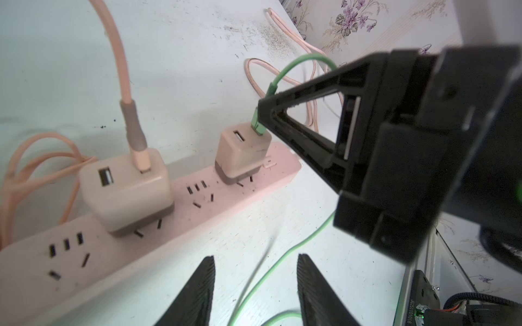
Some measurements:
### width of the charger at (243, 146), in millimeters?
45 millimeters

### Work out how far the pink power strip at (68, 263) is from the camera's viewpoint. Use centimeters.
11.0 centimeters

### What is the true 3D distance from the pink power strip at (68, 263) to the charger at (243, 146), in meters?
0.131 meters

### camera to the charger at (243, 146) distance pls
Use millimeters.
155 millimeters

